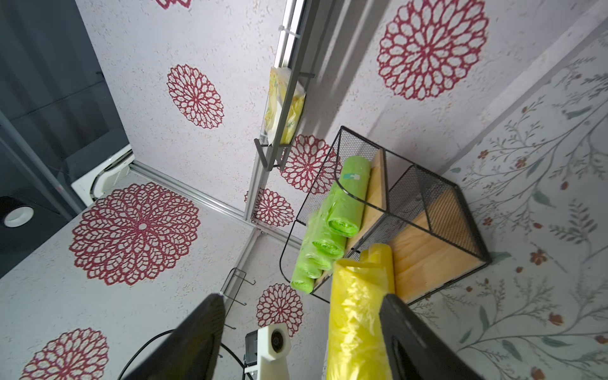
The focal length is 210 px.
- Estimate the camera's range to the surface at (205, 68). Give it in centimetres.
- The depth is 52.9 cm.
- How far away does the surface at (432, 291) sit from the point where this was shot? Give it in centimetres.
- Roughly 36.6 cm.
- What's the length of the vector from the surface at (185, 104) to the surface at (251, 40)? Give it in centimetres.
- 29.1 cm or so.
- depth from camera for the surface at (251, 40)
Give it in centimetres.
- The surface at (251, 40) sits about 45.7 cm away.
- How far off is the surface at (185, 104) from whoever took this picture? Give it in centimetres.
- Depth: 61.9 cm.
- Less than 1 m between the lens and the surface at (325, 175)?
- yes
